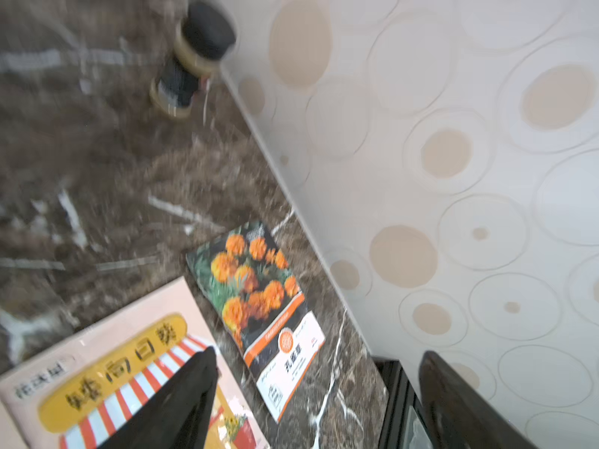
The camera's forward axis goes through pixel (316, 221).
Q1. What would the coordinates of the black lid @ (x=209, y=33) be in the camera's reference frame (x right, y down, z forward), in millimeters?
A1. (-85, -146, 204)

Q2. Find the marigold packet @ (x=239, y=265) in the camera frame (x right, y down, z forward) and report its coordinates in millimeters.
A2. (-82, 43, 276)

